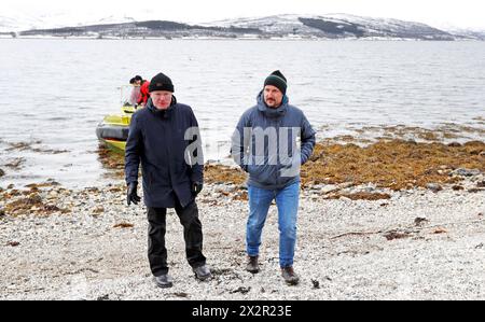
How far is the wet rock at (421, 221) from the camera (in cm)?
996.9
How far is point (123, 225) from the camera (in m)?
10.555
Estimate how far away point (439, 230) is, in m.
8.949
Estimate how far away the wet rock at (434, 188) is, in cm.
1309.4
